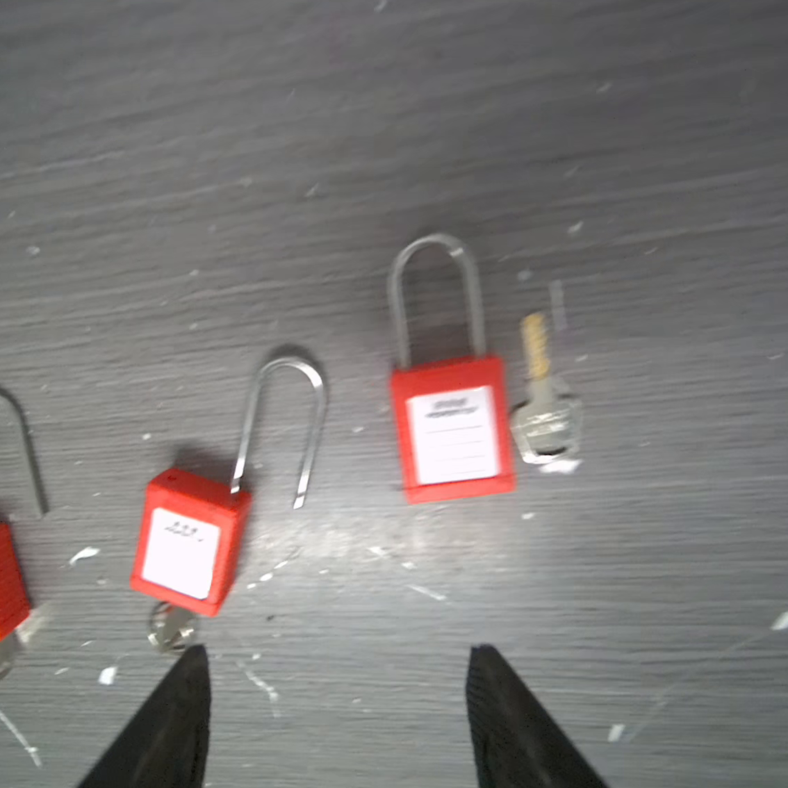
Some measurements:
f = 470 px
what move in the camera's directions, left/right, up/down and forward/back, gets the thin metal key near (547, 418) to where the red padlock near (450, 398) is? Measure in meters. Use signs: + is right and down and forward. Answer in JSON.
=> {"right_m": -0.040, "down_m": -0.007, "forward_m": -0.016}
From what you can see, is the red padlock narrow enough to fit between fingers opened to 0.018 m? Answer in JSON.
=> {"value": false}
